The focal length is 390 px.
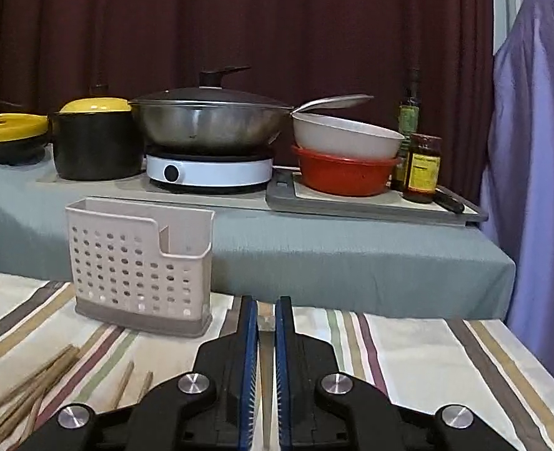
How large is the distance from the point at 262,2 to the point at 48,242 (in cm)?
81.9

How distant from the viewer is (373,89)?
3.350 ft

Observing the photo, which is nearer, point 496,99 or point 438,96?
point 496,99

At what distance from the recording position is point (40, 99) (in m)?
1.065

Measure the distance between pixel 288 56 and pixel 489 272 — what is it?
765mm

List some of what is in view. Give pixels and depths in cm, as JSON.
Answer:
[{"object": "beige perforated utensil holder", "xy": [140, 273], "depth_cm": 43.3}]

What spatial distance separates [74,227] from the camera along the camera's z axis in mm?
432

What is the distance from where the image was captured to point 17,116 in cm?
84.8

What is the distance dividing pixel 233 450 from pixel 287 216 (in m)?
0.586

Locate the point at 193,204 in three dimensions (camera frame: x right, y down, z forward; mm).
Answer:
(-144, -36, 659)

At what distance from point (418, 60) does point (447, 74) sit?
0.162 metres

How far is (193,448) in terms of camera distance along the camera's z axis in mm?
63

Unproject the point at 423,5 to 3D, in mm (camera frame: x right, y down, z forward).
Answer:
(422, -620, 909)

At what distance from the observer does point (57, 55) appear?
1001 millimetres

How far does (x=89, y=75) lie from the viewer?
3.460 ft

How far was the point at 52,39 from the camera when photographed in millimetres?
988

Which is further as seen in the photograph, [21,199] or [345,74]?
[345,74]

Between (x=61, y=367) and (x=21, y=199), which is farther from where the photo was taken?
(x=21, y=199)
